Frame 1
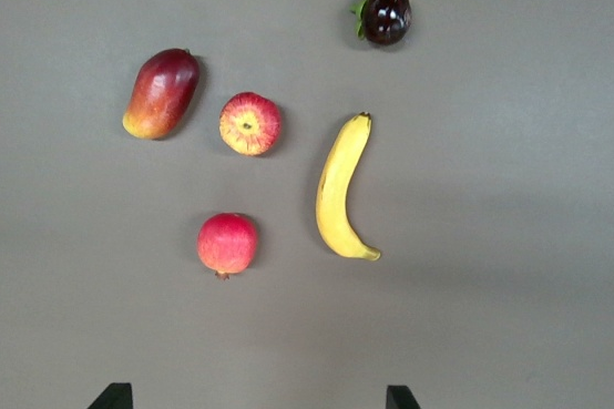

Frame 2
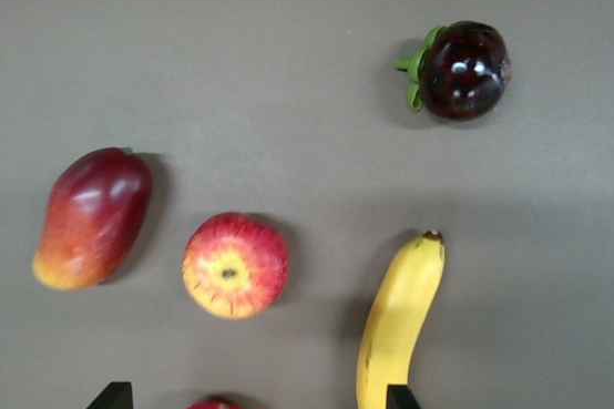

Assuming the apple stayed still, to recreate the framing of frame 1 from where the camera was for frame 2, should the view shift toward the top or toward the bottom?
toward the bottom
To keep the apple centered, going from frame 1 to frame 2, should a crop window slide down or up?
down
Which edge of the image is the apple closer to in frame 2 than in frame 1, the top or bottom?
bottom
